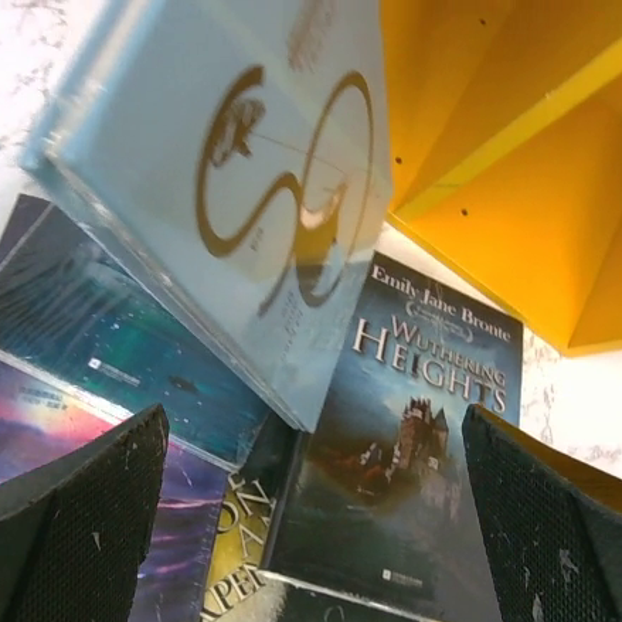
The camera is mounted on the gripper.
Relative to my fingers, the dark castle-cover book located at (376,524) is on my right.
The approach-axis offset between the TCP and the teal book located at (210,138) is 3.5 cm.
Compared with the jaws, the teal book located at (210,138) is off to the left.
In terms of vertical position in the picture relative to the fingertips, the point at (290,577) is further down.
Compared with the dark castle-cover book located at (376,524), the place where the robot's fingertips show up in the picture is higher.
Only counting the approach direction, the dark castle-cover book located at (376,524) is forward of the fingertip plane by 3.8 cm.
